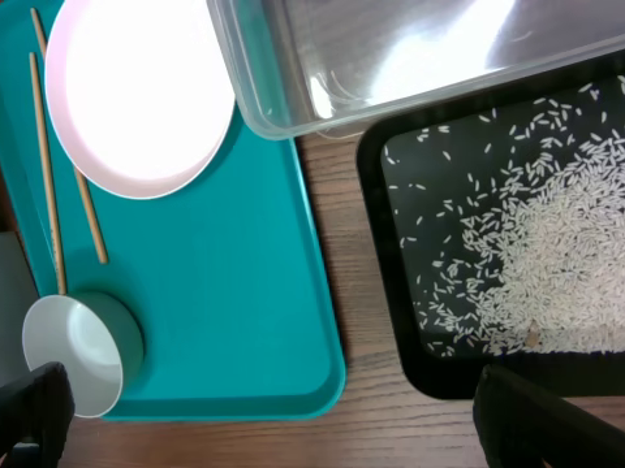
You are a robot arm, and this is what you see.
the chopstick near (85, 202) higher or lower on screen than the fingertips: higher
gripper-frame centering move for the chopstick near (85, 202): 17.8 cm to the left / 6.9 cm down
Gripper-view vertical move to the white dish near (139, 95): up
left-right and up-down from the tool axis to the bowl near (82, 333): 19.6 cm to the left / 20.5 cm down
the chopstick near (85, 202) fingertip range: 35.7 cm
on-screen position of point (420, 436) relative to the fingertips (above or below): below
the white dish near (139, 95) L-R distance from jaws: 11.2 cm to the left
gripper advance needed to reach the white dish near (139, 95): 29.8 cm
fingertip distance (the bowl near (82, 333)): 39.8 cm
